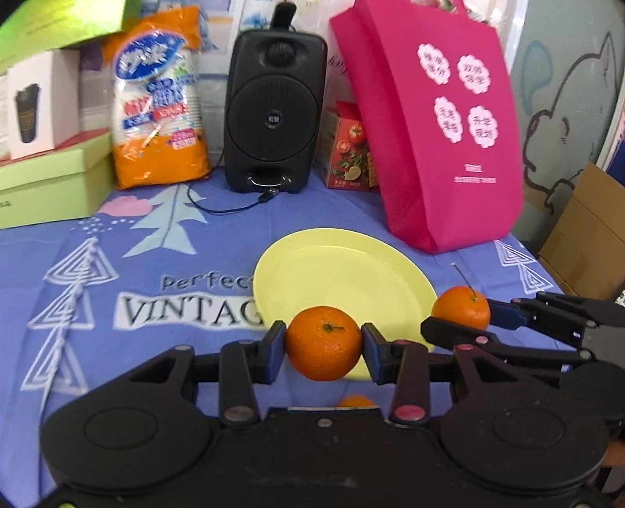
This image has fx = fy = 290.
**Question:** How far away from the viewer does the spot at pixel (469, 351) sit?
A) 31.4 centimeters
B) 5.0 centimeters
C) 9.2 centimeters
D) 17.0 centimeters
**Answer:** C) 9.2 centimeters

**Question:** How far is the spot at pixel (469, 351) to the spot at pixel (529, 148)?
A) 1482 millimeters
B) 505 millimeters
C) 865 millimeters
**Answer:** C) 865 millimeters

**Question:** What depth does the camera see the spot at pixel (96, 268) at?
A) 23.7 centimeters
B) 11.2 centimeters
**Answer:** A) 23.7 centimeters

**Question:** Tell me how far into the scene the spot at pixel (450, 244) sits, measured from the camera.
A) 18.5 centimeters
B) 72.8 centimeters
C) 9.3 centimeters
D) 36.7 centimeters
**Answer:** D) 36.7 centimeters

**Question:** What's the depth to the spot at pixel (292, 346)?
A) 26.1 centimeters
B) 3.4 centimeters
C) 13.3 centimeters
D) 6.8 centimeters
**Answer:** C) 13.3 centimeters

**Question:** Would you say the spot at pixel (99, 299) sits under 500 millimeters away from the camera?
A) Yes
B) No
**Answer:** A) Yes

